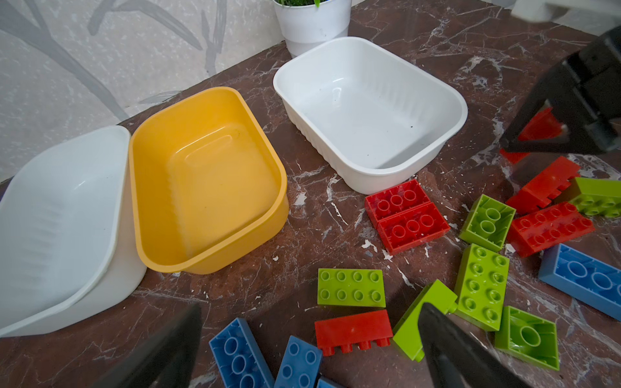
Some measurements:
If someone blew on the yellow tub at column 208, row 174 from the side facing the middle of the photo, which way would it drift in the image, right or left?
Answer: Left.
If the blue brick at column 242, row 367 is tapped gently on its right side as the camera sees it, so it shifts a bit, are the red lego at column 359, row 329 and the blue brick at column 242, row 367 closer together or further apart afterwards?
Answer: Further apart.
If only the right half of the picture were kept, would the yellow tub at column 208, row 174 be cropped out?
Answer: Yes.
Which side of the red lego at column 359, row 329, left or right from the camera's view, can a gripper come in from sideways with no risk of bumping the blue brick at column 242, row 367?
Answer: Right.
